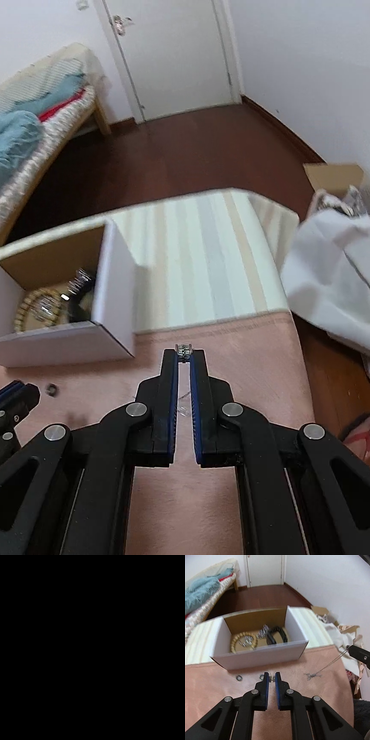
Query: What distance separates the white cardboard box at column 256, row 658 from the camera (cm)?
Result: I'd say 16.2 centimeters.
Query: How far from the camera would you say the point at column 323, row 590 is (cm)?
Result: That's 79.2 centimeters.
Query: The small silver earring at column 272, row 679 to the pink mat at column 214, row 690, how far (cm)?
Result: It comes to 15.5 centimeters.
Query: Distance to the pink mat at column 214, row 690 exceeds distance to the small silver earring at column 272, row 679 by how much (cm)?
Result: Estimated 2.3 centimeters.
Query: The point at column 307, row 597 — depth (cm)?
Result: The point at column 307, row 597 sits about 119.2 centimeters away.
